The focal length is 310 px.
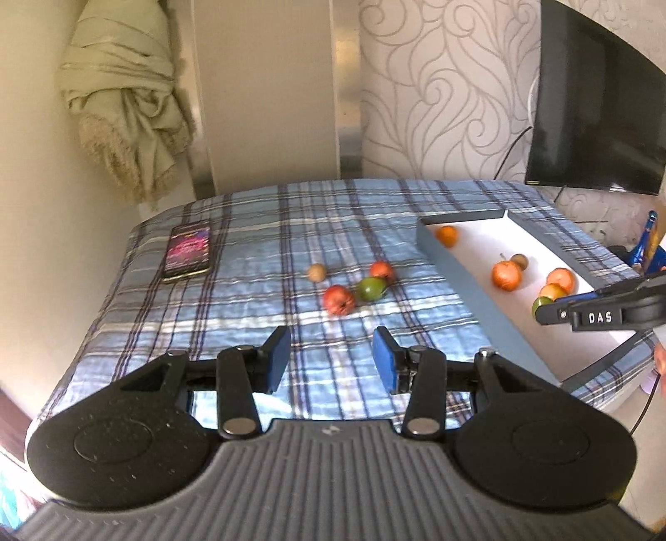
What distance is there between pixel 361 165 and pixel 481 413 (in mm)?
673

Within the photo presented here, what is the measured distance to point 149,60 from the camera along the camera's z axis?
0.406m

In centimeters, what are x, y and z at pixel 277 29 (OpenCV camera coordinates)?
(-11.3, -47.6, 50.3)

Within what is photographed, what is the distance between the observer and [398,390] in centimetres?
10.1

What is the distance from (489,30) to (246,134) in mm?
668

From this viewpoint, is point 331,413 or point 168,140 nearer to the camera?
point 331,413

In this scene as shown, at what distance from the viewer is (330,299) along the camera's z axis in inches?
13.10

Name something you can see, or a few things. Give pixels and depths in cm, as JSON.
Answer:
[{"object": "blue checked cloth", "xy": [249, 300], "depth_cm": 36.7}]

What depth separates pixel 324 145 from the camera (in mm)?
661

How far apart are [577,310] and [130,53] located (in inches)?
27.77

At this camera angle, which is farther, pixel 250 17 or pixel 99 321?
pixel 250 17

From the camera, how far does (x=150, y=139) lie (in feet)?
1.633

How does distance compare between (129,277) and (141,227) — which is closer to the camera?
(129,277)

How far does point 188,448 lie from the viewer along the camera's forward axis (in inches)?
1.98

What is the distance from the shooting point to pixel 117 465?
0.040m

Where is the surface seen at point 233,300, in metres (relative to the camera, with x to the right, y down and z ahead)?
(-0.121, 0.048, 0.368)

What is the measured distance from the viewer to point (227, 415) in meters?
0.064

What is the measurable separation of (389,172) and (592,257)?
1.732ft
